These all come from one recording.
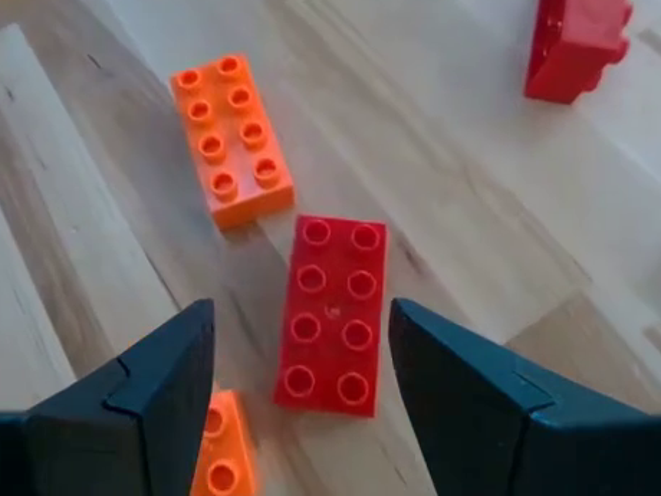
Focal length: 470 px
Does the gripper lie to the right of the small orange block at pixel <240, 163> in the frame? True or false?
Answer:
True.
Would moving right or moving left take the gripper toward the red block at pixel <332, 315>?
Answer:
Right.
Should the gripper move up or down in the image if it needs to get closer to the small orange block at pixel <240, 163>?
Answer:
Up.
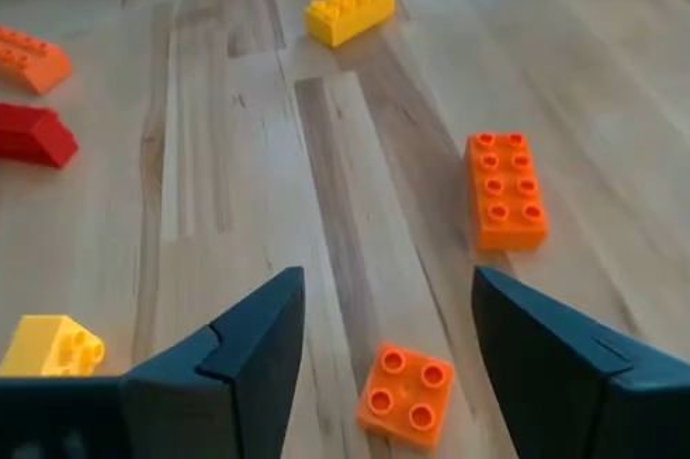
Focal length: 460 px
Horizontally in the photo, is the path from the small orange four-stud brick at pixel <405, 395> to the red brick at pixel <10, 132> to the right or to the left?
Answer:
Left.
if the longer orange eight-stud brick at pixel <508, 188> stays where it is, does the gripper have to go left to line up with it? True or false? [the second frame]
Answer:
False.
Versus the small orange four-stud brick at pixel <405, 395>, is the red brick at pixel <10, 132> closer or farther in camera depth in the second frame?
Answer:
Farther.
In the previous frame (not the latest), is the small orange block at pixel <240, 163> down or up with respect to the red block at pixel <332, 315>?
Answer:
Up.
